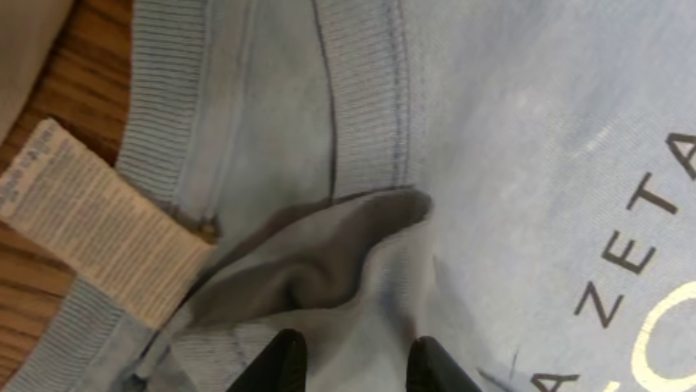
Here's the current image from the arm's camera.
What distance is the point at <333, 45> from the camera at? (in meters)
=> 0.104 m from the camera.
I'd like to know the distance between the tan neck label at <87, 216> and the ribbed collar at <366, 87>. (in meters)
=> ~0.072 m
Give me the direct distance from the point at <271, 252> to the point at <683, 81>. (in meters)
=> approx 0.112 m
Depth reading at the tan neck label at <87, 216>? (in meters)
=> The camera is 0.110 m from the tan neck label at <87, 216>.
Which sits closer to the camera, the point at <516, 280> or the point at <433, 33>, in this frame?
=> The point at <433, 33> is nearer.
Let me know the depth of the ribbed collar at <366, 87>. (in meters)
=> Estimated at 0.107 m.
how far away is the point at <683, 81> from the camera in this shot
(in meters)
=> 0.114 m from the camera.
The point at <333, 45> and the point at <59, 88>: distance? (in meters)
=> approx 0.060 m
